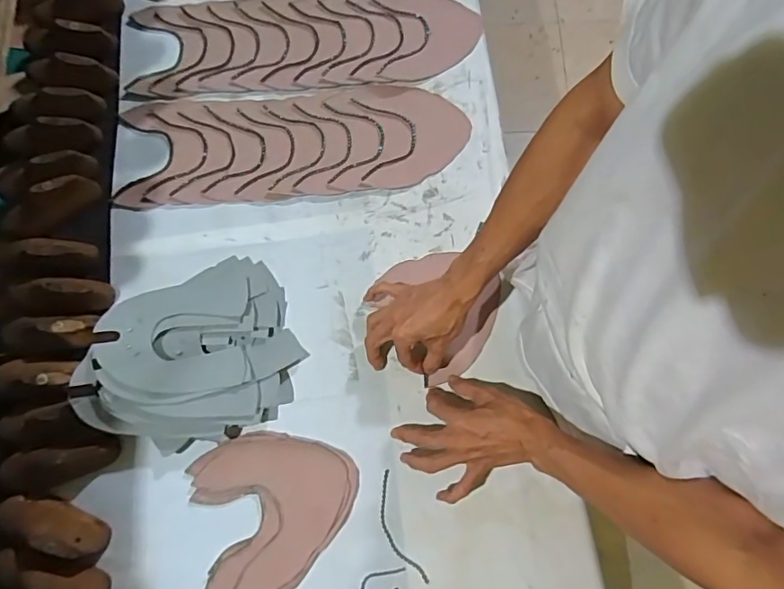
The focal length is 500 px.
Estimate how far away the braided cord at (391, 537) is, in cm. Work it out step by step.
Edges: (385, 470), (427, 586)
Real size ≈ 14.8 cm
Size in pixels = √((427 − 385)² + (586 − 470)²) = 123 px
Distance = focal length × real size / size in pixels = 500 × 14.8 / 123 = 60.2 cm
